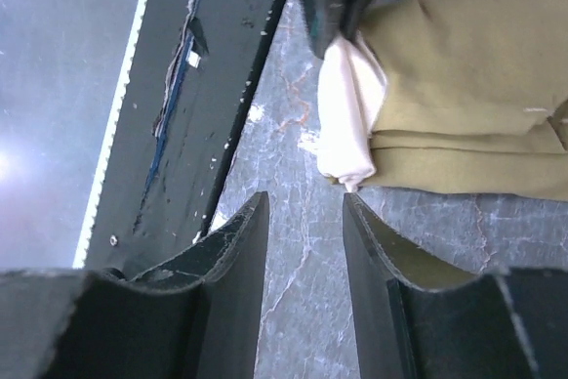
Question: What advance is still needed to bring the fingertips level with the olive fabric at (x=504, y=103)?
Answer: roughly 3.5 cm

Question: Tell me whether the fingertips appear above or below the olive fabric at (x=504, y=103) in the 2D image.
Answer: below

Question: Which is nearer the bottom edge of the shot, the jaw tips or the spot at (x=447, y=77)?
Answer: the jaw tips

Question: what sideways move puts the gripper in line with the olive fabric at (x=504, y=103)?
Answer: right: 8.2 cm

